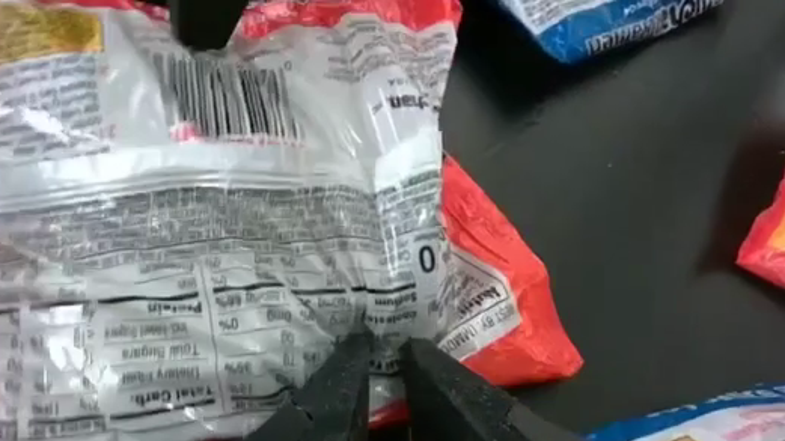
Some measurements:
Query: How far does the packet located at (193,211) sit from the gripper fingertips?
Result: 5 centimeters
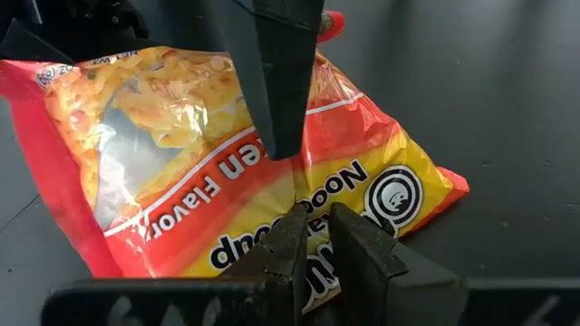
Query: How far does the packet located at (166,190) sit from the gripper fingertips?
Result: 6 centimeters
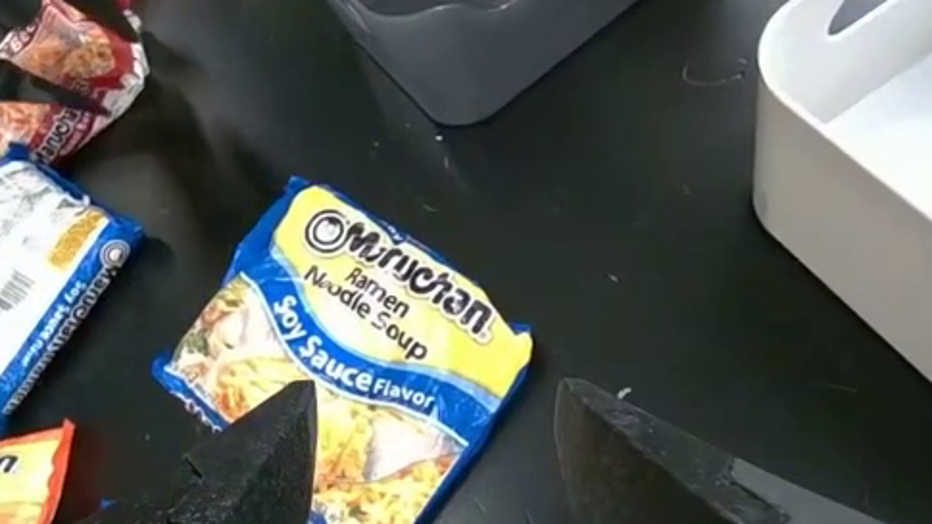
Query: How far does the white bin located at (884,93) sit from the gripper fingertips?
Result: 24 centimeters
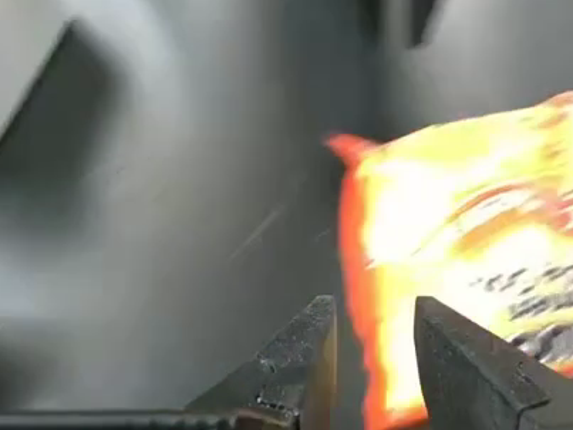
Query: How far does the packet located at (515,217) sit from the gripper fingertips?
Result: 8 centimeters
